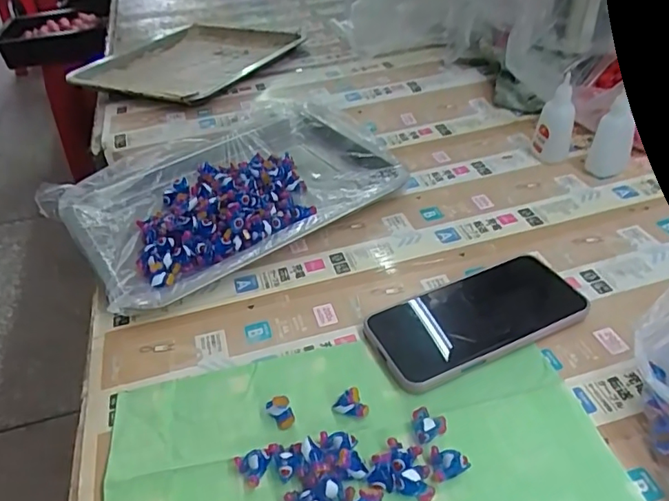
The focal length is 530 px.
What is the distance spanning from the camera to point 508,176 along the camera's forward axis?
0.579 m

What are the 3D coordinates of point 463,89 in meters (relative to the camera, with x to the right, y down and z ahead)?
(0.175, -0.220, 0.730)

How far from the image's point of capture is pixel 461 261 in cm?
47.3

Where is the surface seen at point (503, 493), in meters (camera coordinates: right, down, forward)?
(0.098, 0.141, 0.310)

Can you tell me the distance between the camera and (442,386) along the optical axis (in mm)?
364

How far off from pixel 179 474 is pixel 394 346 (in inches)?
6.57

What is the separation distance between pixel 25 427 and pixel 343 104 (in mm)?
1141

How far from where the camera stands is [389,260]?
1.579 feet

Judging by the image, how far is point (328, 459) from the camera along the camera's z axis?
0.318 metres

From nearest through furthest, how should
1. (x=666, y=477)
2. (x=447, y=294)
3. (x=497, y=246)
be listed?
(x=666, y=477) → (x=447, y=294) → (x=497, y=246)

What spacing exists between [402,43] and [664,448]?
0.716 metres

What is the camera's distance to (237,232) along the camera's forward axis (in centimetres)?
48.0

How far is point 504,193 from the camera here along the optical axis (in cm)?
55.2

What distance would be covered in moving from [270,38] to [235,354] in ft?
2.441

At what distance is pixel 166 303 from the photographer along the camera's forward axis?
1.410ft

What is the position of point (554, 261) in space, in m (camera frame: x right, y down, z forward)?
(0.191, 0.010, 0.465)

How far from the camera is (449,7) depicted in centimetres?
78.0

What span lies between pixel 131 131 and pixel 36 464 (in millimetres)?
917

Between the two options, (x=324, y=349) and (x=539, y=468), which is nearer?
(x=539, y=468)

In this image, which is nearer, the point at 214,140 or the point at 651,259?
the point at 651,259

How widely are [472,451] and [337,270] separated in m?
0.199

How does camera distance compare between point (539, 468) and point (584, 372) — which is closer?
point (539, 468)

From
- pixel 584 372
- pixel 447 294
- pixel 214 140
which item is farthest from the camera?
pixel 214 140
